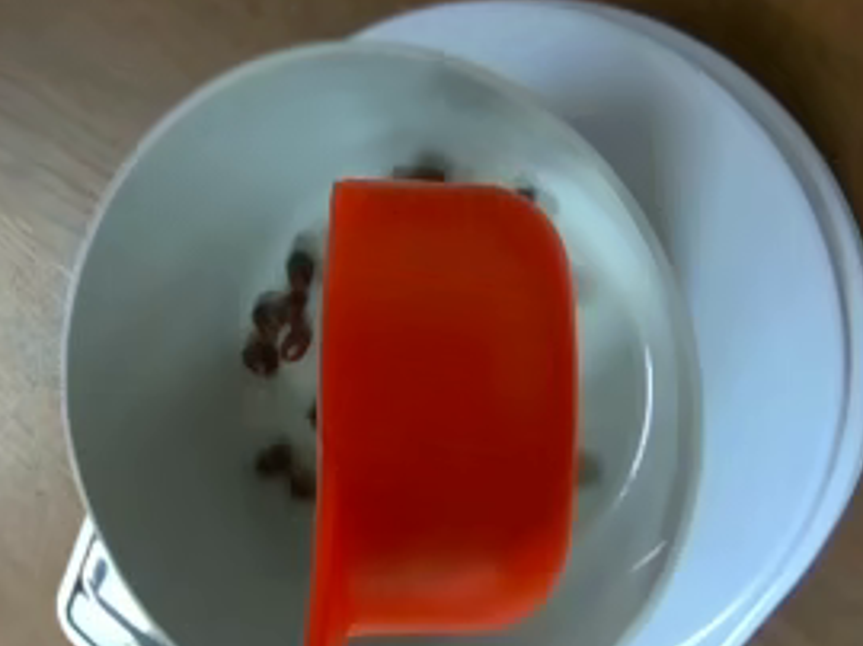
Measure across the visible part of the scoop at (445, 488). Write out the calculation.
Actual span ≈ 2.9 cm
Endpoints: (320, 480), (569, 497)
Span in the image = √((569 − 320)² + (497 − 480)²) = 250 px
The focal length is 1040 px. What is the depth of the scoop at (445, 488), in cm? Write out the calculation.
Depth = focal length × actual span / span in the image = 1040 × 2.9 / 250 = 12.1 cm
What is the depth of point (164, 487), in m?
0.216
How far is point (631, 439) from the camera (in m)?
0.192
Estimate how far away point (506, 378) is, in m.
0.125
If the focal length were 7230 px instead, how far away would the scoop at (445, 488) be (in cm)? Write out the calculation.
Depth = focal length × actual span / span in the image = 7230 × 2.9 / 250 = 83.9 cm
